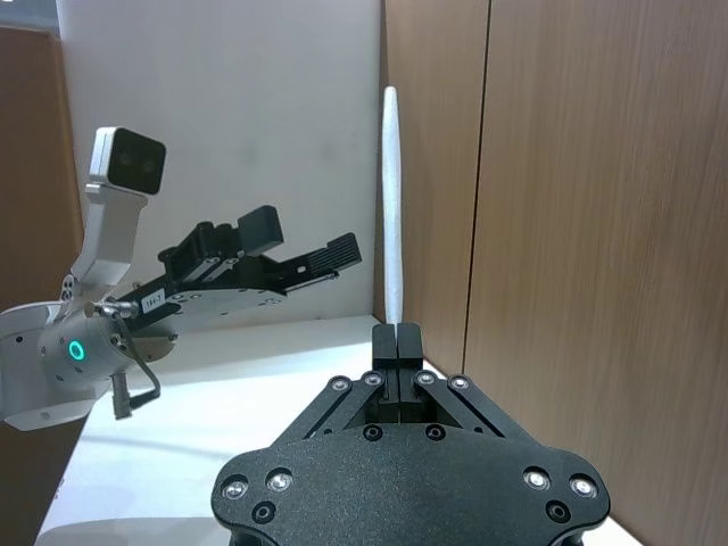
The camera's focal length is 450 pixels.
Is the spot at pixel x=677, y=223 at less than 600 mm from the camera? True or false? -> True.
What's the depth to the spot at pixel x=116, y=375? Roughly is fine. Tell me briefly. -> That's 308 mm.
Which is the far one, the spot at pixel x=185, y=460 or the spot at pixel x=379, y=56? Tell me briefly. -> Probably the spot at pixel x=379, y=56.
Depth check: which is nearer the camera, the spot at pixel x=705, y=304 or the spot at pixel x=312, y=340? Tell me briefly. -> The spot at pixel x=705, y=304.
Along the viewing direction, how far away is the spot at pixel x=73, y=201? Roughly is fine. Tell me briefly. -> Its depth is about 691 mm.
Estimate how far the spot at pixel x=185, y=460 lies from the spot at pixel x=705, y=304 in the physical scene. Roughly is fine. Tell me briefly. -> roughly 511 mm
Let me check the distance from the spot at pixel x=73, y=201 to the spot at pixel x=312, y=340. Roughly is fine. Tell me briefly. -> Just about 444 mm.
